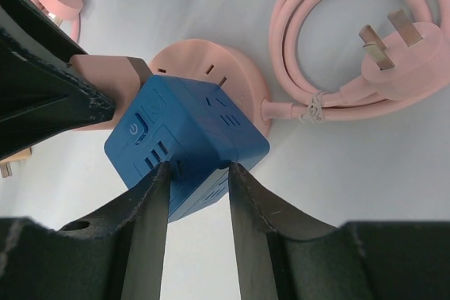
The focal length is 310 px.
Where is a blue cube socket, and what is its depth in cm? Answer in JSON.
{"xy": [183, 122], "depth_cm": 15.2}
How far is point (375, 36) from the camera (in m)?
0.16
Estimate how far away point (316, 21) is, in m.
0.20
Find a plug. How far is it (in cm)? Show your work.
Location: (406, 64)
Edges: (393, 12), (396, 100)
Apparent size = √((396 - 393)² + (100 - 12)²) = 88 px
Physical size ≈ 4.4 cm
Distance from the camera = focal length · physical size / apparent size = 310 · 4.4 / 88 = 15.5 cm
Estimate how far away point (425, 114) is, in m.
0.17
